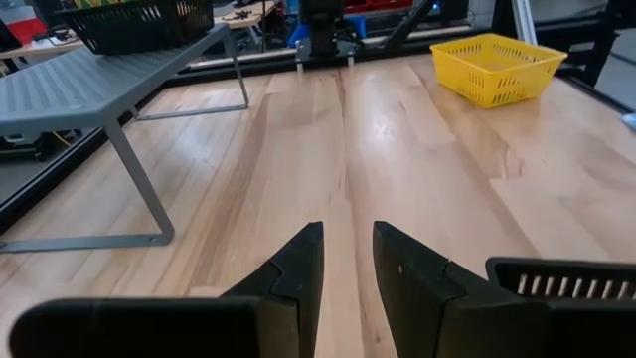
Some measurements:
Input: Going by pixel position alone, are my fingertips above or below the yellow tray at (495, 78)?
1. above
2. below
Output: 2
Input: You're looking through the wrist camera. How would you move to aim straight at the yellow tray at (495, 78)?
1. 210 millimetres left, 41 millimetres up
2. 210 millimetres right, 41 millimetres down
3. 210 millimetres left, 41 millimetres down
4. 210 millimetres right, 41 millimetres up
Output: 4
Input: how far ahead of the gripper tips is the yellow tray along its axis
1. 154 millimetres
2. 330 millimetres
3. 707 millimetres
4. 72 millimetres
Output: 2
